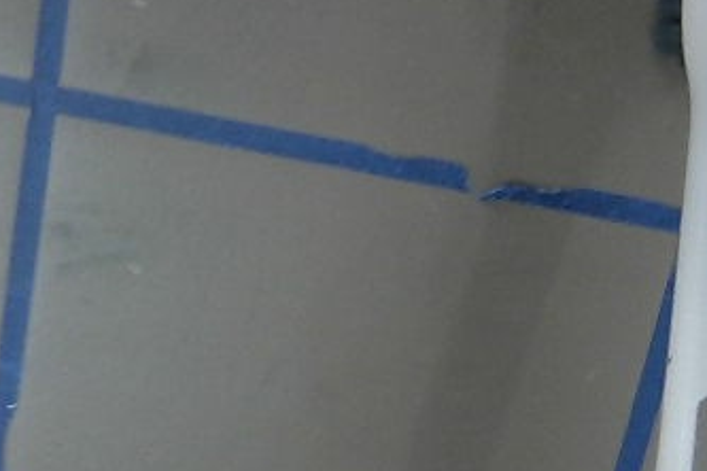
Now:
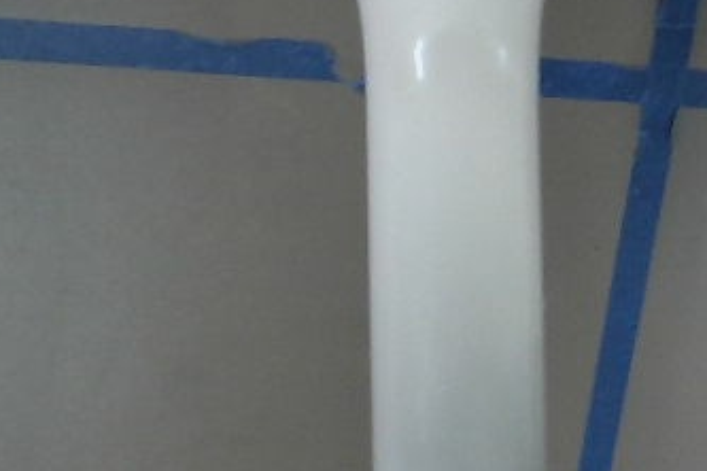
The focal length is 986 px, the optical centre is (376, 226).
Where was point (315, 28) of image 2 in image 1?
[458, 153]
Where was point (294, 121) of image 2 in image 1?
[434, 217]
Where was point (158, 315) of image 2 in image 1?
[315, 343]
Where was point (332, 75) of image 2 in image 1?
[464, 187]
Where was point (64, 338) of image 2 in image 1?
[246, 352]
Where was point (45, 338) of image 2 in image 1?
[233, 350]
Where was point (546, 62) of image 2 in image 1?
[615, 198]
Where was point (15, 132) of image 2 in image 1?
[244, 200]
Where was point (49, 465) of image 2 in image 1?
[215, 448]
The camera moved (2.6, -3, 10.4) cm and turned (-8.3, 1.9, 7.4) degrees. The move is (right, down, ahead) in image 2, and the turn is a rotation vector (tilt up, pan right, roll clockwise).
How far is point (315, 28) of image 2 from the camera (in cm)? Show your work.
In image 1: (458, 153)
Lens distortion: small
Corrected for the turn = (458, 153) rotated by (8.3, -1.9, -7.4) degrees = (407, -1)
Parallax in x = 407 - 315 = 92 px
Pixels from centre = 407 - 376 = 31 px
Depth = (focal length * move right - pixels from centre * move ahead) / parallax = (986 * 2.6 - 31 * 10.4) / 92 = (2563.6 - 322.4) / 92 = 2241.2 / 92 = 24.4 cm
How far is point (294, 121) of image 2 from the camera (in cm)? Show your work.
In image 1: (434, 217)
Lens distortion: small
Corrected for the turn = (434, 217) rotated by (8.3, -1.9, -7.4) degrees = (391, 68)
Parallax in x = 391 - 294 = 97 px
Pixels from centre = 391 - 376 = 15 px
Depth = (focal length * move right - pixels from centre * move ahead) / parallax = (986 * 2.6 - 15 * 10.4) / 97 = (2563.6 - 156) / 97 = 2407.6 / 97 = 24.8 cm
